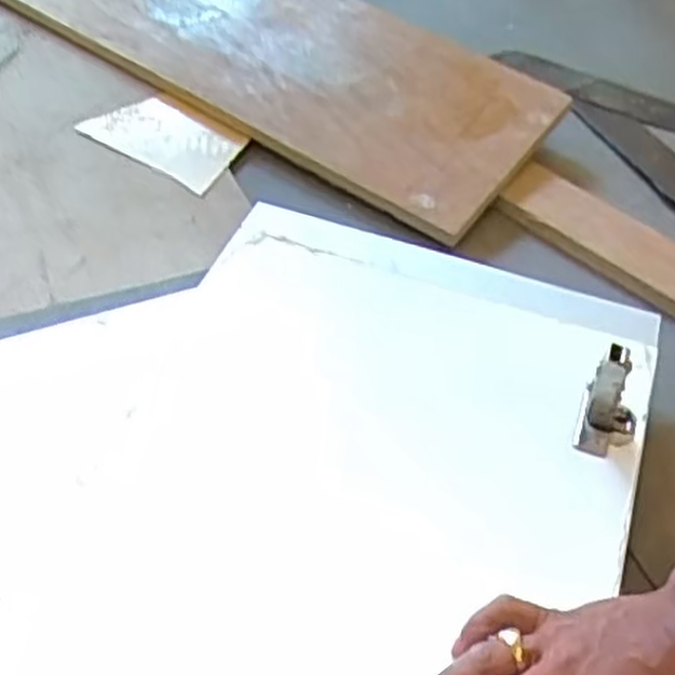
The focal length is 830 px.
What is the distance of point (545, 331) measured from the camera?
0.632m

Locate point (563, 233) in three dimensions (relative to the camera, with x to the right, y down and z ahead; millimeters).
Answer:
(210, -97, 768)

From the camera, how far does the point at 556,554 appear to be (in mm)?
666

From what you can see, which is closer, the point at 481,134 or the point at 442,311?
the point at 442,311

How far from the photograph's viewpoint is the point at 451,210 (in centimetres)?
76.4

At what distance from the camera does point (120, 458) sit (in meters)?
0.561

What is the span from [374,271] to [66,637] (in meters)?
0.346

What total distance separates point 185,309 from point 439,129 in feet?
1.120

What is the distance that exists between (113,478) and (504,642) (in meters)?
0.270

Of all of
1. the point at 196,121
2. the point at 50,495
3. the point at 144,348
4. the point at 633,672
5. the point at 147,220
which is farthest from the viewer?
the point at 196,121

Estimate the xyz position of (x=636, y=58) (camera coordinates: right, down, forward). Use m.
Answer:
(0.403, -0.376, 1.106)

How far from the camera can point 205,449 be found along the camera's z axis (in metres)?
0.586

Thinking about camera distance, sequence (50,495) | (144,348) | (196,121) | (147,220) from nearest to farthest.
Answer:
(50,495) → (144,348) → (147,220) → (196,121)

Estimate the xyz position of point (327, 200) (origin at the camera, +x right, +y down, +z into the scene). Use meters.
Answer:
(-0.010, -0.133, 0.802)

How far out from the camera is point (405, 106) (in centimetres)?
83.7

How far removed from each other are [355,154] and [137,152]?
8.33 inches

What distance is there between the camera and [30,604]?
48.9 cm

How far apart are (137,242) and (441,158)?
0.985 ft

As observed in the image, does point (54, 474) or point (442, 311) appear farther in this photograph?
point (442, 311)

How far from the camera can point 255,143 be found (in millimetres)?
820

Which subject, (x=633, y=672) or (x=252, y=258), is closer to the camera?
(x=633, y=672)

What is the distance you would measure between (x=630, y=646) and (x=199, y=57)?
70.2cm

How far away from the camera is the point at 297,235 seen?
0.689 meters
